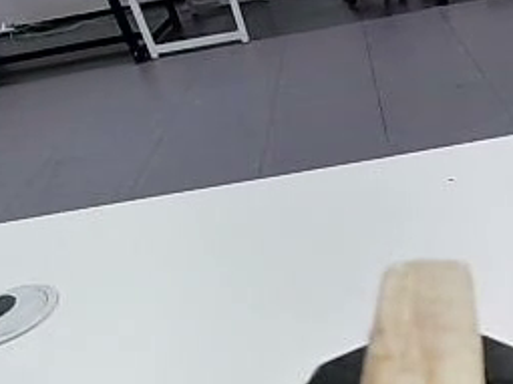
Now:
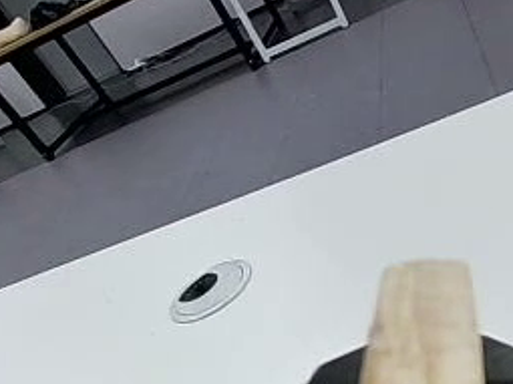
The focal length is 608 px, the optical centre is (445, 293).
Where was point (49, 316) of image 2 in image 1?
out of view
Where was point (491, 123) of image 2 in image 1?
[349, 189]
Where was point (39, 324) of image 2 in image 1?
out of view
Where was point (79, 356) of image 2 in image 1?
out of view
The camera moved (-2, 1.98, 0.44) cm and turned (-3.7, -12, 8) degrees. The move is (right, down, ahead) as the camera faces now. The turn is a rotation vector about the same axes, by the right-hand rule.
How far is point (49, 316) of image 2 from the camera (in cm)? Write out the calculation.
Match in image 1: out of view, so can't triangulate
Estimated depth ≈ 45.1 cm
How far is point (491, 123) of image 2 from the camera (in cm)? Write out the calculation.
Match in image 1: (349, 189)
Lens distortion: small
Corrected for the turn = (349, 189) rotated by (3.7, 12, -8) degrees = (460, 155)
Parallax in y = 155 - 123 = 32 px
Pixels from centre = 155 - 293 = -138 px
Depth = (focal length · move down - pixels from centre · move ahead) / parallax = (608 · 1.98 - (-138) · 0.44) / 32 = (1203.84 - (-60.72)) / 32 = 1264.56 / 32 = 39.5 cm
